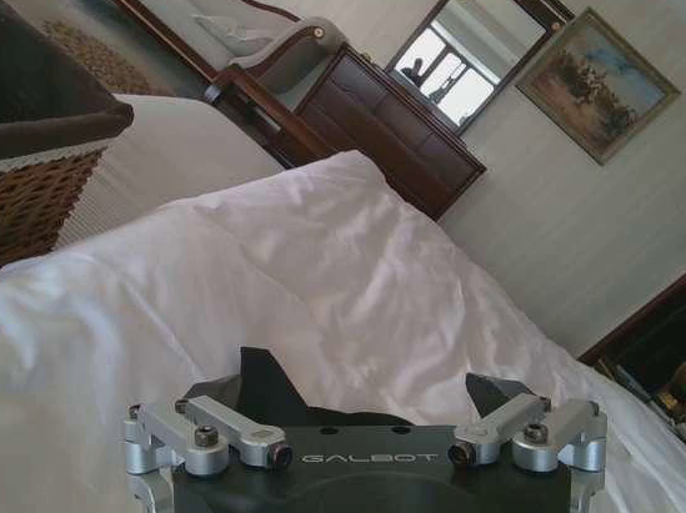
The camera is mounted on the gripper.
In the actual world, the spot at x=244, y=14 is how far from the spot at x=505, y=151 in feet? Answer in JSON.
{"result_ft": 6.5}

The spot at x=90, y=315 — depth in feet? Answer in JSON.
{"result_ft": 1.0}

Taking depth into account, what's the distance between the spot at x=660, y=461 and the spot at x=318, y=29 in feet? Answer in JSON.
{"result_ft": 8.2}

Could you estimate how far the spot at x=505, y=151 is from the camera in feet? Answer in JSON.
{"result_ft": 11.2}

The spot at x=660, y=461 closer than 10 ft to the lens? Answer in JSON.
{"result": true}

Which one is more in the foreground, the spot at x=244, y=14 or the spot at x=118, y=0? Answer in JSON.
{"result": "spot at x=118, y=0"}

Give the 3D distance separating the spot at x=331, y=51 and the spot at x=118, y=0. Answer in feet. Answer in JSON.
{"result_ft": 4.2}

